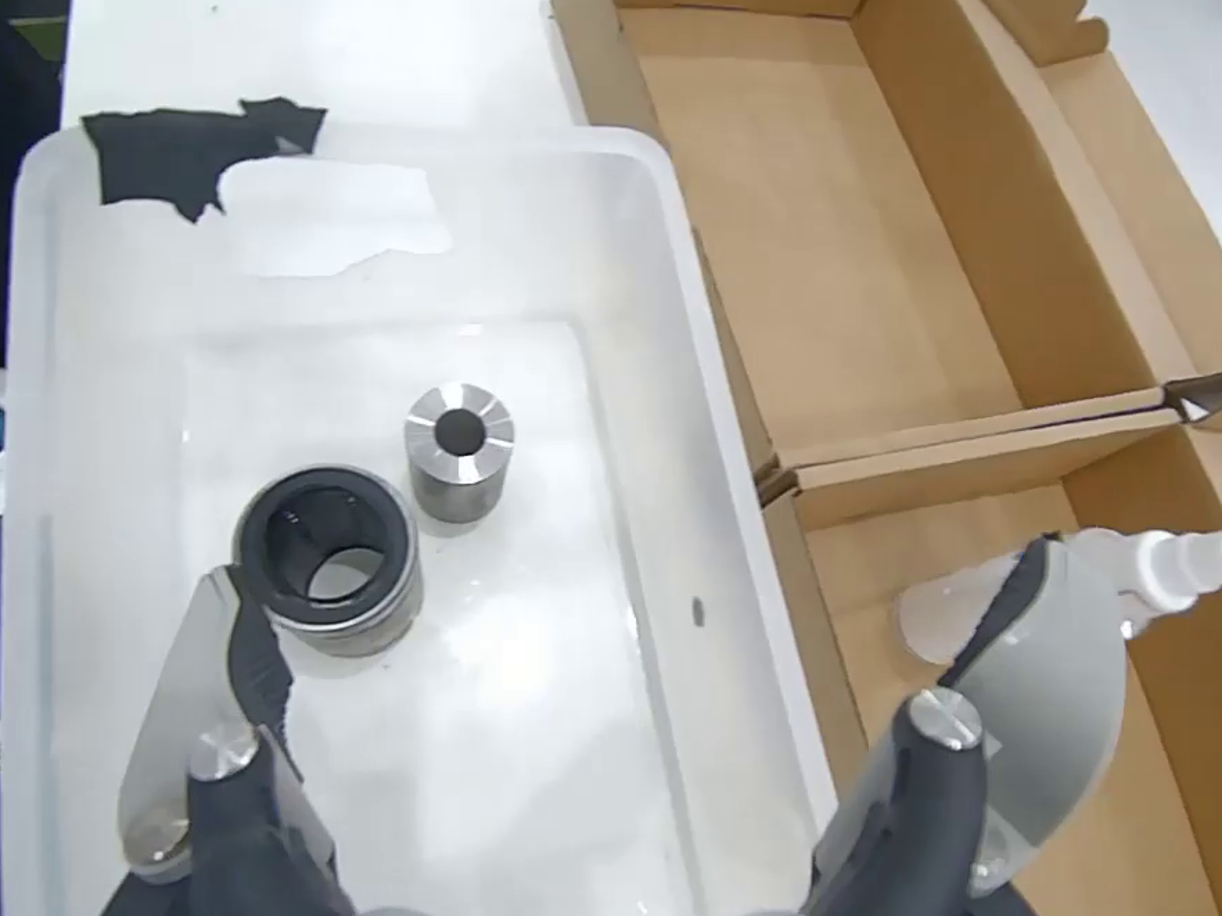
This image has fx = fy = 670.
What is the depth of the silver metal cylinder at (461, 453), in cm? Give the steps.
Real size ≈ 3.5 cm
Endpoints: (408, 453), (511, 453)
Apparent size = 511 − 408 = 103 px
Distance from the camera = focal length × real size ÷ apparent size = 670 × 3.5 ÷ 103 = 22.8 cm
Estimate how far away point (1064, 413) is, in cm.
27.1
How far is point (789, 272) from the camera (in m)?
0.345
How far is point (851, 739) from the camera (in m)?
0.221
